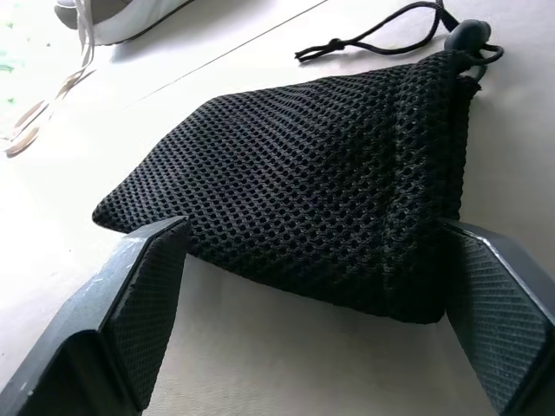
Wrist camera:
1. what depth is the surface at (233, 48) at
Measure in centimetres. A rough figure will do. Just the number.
26
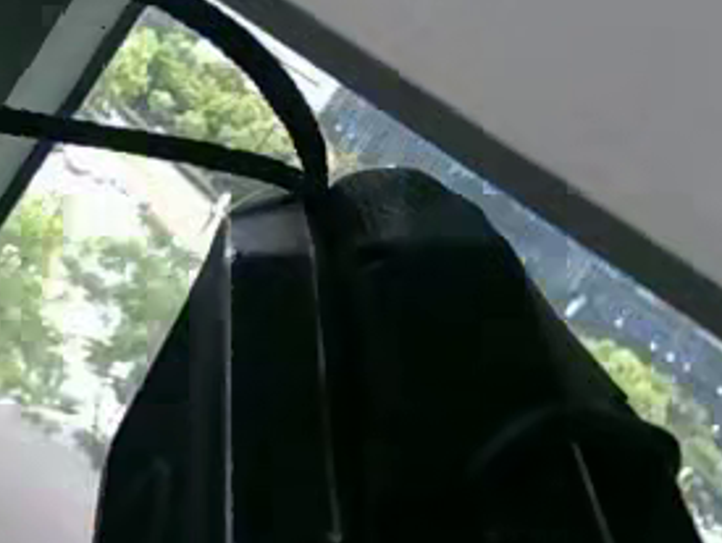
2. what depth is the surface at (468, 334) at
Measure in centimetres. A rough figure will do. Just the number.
7
